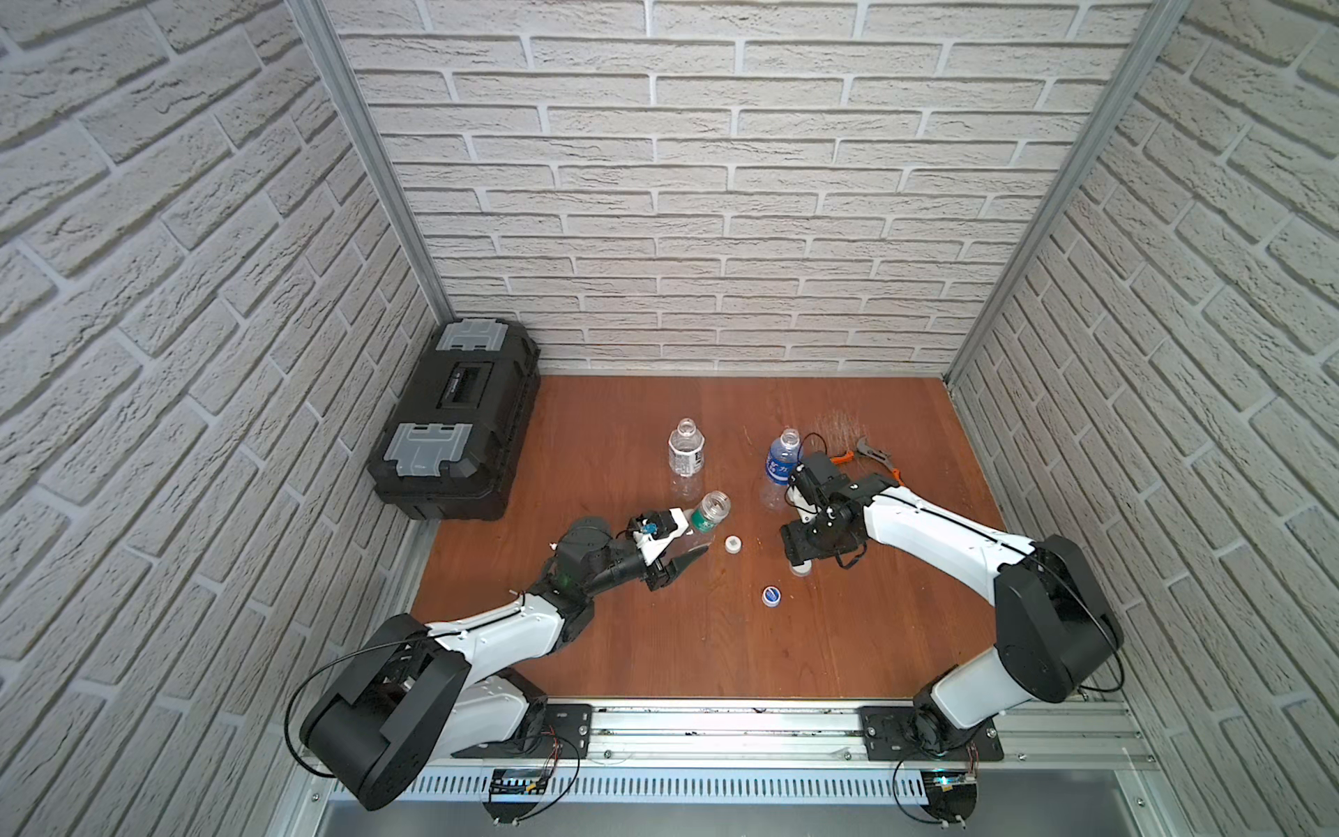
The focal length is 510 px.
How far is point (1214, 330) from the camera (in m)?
0.642
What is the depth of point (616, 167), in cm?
88.9
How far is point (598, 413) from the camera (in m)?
1.153
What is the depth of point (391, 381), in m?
0.944
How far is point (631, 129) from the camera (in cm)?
83.7
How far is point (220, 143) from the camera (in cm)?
58.2
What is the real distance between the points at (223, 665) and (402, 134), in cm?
81.5
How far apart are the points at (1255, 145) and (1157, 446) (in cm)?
38.1
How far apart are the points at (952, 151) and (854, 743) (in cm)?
97.5
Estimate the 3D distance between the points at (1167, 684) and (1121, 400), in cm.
41.1
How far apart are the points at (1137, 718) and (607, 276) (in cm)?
117.6
